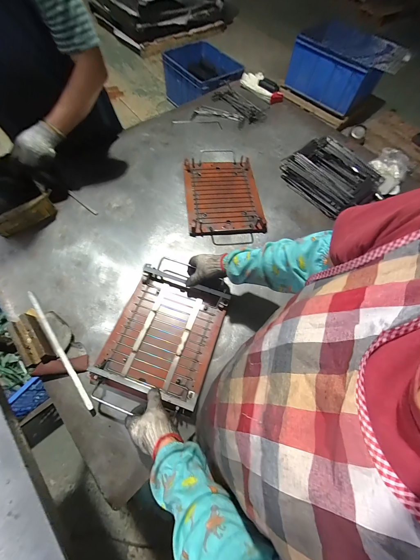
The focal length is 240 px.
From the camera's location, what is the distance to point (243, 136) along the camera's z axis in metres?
0.951

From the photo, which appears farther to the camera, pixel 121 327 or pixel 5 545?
pixel 121 327

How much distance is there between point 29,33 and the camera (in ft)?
1.767

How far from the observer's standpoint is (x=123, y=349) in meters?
0.552

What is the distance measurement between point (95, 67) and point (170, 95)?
1831mm

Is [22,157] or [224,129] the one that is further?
[224,129]

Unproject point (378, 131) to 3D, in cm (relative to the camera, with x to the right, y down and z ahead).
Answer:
(149.5, -131.4, 208.5)

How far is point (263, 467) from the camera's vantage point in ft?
0.671

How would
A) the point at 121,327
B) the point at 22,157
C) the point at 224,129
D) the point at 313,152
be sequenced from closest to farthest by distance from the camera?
1. the point at 121,327
2. the point at 22,157
3. the point at 313,152
4. the point at 224,129

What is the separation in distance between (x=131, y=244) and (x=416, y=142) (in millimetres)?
2546

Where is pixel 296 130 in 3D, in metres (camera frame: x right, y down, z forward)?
(0.360, -0.617, 0.974)

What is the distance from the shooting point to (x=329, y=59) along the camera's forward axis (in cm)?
179.9

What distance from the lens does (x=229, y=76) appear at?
1.829 meters

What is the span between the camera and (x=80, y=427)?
0.496 meters

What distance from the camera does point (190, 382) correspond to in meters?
0.528

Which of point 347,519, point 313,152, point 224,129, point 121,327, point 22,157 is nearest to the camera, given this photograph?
point 347,519

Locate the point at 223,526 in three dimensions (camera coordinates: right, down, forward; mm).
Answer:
(16, 288, 275)

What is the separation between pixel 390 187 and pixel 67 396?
1.149 m

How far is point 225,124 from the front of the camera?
0.972 meters

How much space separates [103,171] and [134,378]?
0.708 m

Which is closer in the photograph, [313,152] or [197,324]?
[197,324]

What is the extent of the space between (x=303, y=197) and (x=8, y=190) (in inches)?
36.09

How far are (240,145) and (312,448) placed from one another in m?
0.993
